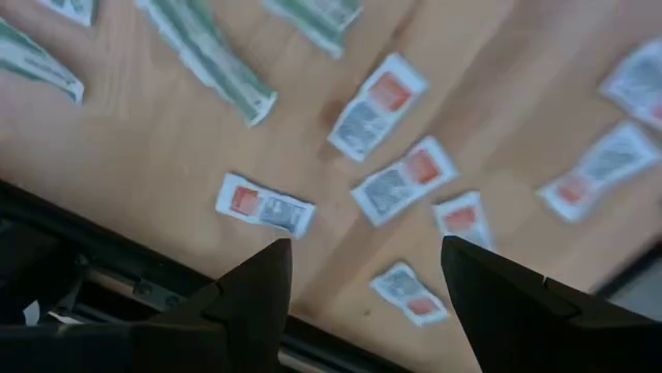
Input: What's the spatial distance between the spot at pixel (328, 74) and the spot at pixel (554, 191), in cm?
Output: 16 cm
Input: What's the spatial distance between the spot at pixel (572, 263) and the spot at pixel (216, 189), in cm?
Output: 26 cm
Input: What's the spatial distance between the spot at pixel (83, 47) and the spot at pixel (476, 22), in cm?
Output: 22 cm
